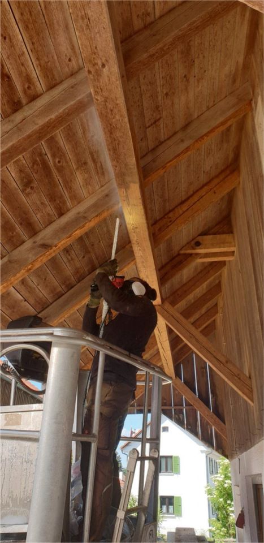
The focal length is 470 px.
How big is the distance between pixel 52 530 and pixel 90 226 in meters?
2.36

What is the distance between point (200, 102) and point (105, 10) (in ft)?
5.74

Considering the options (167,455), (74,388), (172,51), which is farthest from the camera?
(167,455)

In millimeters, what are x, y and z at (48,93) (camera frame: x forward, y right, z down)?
(2482, -440, -944)

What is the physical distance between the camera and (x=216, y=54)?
320 centimetres

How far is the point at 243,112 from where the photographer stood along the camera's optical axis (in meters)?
3.58

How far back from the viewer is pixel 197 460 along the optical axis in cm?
1611

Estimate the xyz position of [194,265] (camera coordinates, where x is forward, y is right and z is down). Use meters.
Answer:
(6.13, 0.82, -0.08)

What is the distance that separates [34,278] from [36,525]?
8.87 ft

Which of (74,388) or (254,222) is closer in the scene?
(74,388)

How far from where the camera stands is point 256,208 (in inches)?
140

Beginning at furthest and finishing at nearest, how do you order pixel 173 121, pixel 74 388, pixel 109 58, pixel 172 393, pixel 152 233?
pixel 172 393 → pixel 152 233 → pixel 173 121 → pixel 109 58 → pixel 74 388

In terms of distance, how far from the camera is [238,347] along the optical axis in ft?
17.7

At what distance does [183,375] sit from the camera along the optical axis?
9.63m

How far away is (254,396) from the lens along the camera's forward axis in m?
4.27

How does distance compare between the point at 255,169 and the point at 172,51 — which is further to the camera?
the point at 255,169

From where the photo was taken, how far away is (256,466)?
438 centimetres

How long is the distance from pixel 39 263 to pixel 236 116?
184 cm

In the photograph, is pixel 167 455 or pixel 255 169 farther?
pixel 167 455

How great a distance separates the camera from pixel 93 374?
211 centimetres

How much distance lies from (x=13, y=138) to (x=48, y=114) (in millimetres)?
223

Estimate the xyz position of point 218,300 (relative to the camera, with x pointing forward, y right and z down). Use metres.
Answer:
(7.84, 1.45, 0.49)

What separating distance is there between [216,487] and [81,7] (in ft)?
33.4
